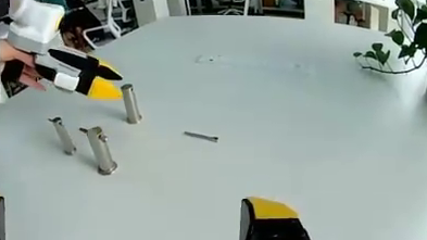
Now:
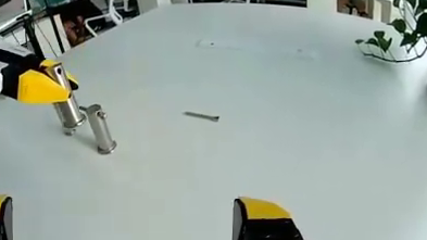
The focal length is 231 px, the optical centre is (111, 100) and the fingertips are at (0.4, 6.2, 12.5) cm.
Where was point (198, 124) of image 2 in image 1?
[197, 145]
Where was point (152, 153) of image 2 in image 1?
[152, 174]
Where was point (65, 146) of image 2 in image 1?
[66, 166]
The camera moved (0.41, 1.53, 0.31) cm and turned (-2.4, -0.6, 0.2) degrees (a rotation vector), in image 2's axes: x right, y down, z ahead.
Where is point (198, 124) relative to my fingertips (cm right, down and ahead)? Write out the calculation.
In image 1: (197, 145)
Lens distortion: too large to triangulate
Depth by eye ≈ 29.3 cm
Right of the camera ≈ 11.6 cm
Down from the camera ≈ 3.3 cm
From the fingertips = (right, down, depth) - fingertips = (11.6, 3.3, 29.3) - (0.4, 6.2, 12.5) = (11.2, -2.9, 16.8) cm
Would the fingertips close on that exact spot? no
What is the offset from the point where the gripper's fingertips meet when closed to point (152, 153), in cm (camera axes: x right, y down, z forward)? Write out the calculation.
In image 1: (152, 174)
Lens distortion: too large to triangulate
Depth by eye ≈ 27.1 cm
Right of the camera ≈ 5.0 cm
Down from the camera ≈ 6.5 cm
From the fingertips = (right, down, depth) - fingertips = (5.0, 6.5, 27.1) - (0.4, 6.2, 12.5) = (4.6, 0.3, 14.6) cm
Would the fingertips close on that exact spot? no
